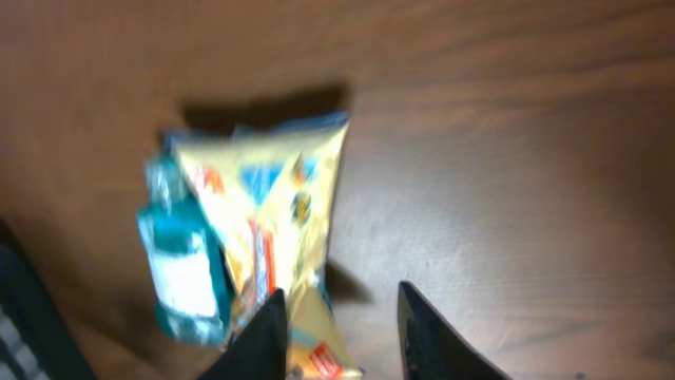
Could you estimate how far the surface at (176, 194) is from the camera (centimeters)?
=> 26.3 cm
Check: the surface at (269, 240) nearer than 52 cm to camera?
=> Yes
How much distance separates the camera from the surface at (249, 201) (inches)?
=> 9.1 in
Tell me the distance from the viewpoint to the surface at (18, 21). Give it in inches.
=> 10.5 in
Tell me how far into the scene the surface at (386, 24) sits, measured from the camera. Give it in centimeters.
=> 22.1 cm
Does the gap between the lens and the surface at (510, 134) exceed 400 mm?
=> No
